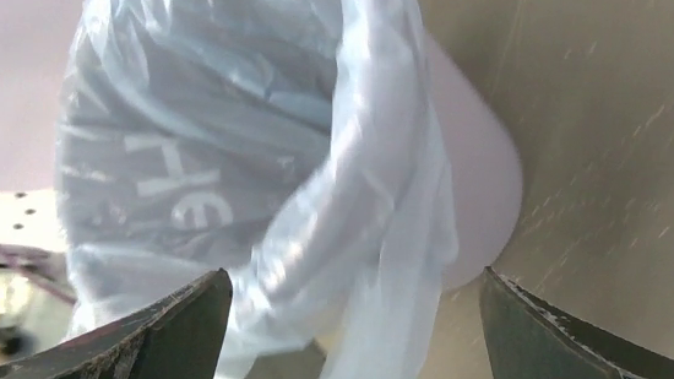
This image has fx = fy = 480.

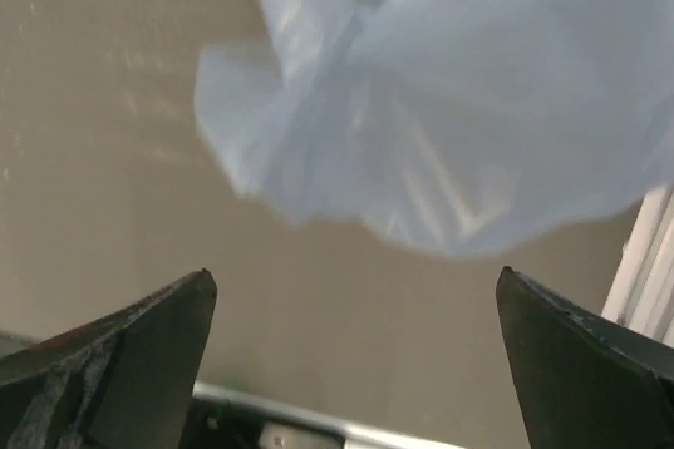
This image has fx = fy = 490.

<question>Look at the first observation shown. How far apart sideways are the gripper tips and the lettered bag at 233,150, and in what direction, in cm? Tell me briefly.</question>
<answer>9 centimetres left to line up with the lettered bag at 233,150.</answer>
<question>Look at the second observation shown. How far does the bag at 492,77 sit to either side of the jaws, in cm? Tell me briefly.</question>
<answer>Something like 7 centimetres right.</answer>
